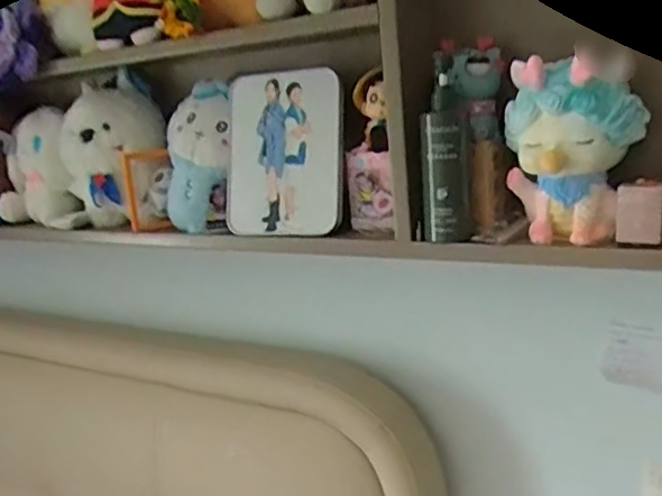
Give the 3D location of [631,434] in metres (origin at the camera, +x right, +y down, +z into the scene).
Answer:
(0.354, 0.220, 0.800)

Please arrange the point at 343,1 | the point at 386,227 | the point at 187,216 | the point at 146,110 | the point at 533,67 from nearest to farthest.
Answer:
the point at 533,67
the point at 343,1
the point at 386,227
the point at 187,216
the point at 146,110

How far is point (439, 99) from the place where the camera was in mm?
680

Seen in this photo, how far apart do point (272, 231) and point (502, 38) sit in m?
0.342

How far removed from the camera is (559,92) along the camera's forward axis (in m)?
0.629

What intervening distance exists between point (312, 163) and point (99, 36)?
31.0 centimetres

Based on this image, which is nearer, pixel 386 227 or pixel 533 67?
pixel 533 67

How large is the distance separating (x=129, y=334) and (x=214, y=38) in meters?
0.745

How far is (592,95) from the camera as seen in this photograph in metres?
0.612

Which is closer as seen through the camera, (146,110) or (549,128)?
(549,128)

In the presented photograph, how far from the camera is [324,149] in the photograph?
0.793m

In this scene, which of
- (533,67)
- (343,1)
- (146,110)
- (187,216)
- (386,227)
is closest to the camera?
(533,67)

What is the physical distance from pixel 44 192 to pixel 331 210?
502 millimetres

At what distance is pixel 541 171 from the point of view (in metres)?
0.655

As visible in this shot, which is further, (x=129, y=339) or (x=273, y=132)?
(x=129, y=339)

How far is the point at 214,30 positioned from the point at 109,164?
26.9 centimetres

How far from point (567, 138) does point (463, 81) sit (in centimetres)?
12.2

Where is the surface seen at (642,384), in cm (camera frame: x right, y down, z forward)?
(35.7, 15.6, 77.8)

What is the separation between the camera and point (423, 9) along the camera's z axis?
0.724m

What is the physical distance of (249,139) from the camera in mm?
822

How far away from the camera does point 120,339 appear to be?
135.7 centimetres

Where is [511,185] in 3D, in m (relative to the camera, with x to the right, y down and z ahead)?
(0.186, -0.064, 0.702)

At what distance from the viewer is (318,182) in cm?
79.9
